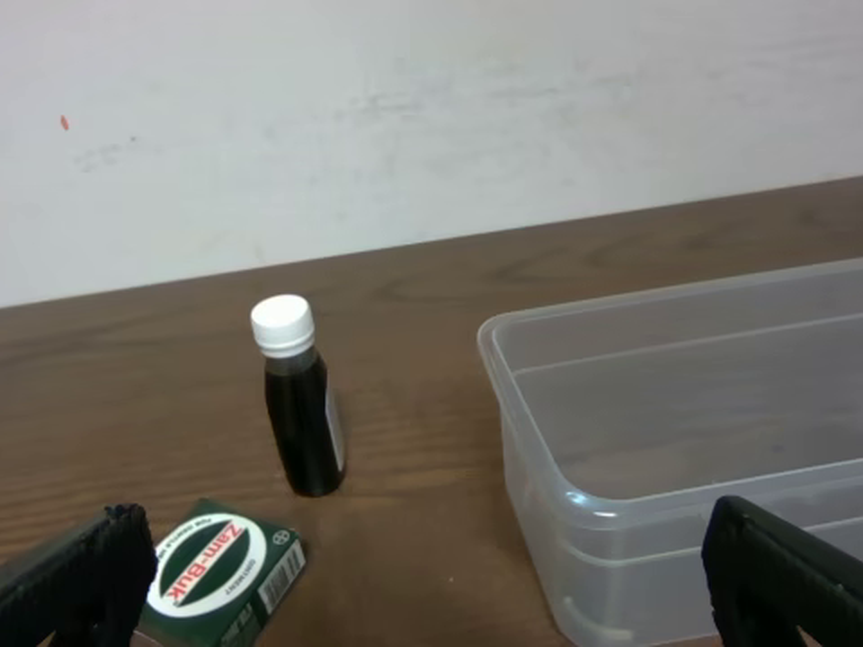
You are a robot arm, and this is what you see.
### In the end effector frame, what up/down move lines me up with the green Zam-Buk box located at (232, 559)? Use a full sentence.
In the gripper's frame, the green Zam-Buk box located at (232, 559) sits relative to its pointing line, up or down, at 15.2 centimetres down.

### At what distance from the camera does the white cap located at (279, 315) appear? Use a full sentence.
From where the picture was taken, the white cap located at (279, 315) is about 29.8 centimetres away.

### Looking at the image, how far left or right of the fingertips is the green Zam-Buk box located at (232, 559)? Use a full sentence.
Taken left-right from the claw, the green Zam-Buk box located at (232, 559) is located 8.6 centimetres to the left.

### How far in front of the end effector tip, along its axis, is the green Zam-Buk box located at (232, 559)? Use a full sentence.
The fingertips would draw even with the green Zam-Buk box located at (232, 559) after a forward move of 13.0 centimetres.

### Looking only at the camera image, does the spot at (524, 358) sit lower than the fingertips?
No.

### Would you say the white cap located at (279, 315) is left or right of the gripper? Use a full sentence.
To line up with the white cap located at (279, 315), the gripper must shift left.

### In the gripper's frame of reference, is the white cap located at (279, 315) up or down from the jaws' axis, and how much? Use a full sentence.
The up/down move of the end effector in its own frame that lines it up with the white cap located at (279, 315) is 5.5 centimetres down.

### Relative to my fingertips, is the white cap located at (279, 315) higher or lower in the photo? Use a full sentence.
In the photo, the white cap located at (279, 315) appears higher than the fingertips.

